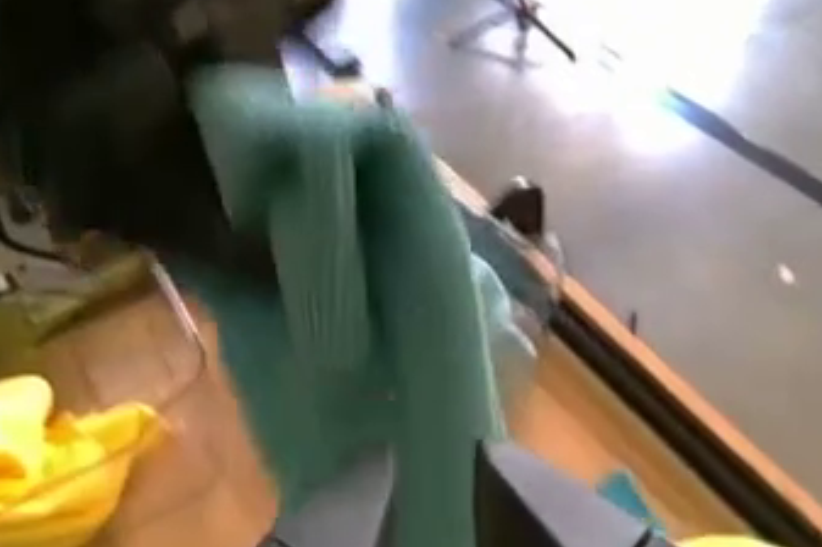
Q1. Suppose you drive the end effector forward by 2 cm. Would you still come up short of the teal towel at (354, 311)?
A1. yes

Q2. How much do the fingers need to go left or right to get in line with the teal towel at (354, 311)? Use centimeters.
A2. 1.3 cm left

